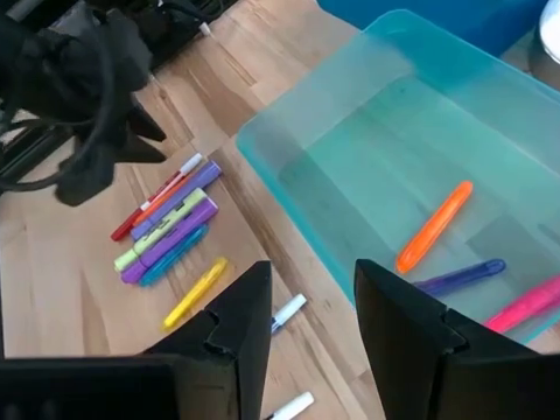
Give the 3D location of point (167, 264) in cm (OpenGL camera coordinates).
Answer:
(-11.1, -5.4, -37.4)

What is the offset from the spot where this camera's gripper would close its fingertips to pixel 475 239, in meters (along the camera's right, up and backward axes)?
(0.134, -0.003, -0.169)

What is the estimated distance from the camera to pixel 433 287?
0.27 m

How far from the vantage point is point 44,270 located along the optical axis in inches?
17.87

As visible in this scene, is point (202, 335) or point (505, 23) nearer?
point (202, 335)

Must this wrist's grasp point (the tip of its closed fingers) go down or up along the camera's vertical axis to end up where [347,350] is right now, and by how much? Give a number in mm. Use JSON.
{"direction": "down", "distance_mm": 86}

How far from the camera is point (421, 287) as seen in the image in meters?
0.27

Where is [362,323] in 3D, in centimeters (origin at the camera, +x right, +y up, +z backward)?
(2.1, -2.9, -9.7)

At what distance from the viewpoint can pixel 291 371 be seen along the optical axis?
0.29 metres

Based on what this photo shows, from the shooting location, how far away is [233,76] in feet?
1.55

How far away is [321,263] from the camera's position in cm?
31.9

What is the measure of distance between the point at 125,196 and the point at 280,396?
0.30 metres

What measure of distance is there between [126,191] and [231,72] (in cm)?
19.7

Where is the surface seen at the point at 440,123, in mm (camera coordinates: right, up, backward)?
(141, 76, -331)

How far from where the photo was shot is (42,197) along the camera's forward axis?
521mm

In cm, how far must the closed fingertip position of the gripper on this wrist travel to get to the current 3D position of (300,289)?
21.3

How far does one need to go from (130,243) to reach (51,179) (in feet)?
0.45

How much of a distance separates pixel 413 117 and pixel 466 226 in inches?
4.56

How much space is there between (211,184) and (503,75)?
28.0 centimetres

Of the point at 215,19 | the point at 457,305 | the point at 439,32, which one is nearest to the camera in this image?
the point at 457,305

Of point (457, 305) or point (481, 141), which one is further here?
point (481, 141)

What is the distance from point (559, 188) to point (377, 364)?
0.857 ft

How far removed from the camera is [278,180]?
371 millimetres

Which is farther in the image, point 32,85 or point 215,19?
point 215,19

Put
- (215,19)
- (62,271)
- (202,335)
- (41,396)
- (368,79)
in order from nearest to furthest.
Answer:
(41,396), (202,335), (368,79), (62,271), (215,19)

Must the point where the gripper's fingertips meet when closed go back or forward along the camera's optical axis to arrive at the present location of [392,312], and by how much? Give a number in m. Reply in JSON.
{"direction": "back", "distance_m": 0.032}

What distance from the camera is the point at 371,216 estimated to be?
319 millimetres
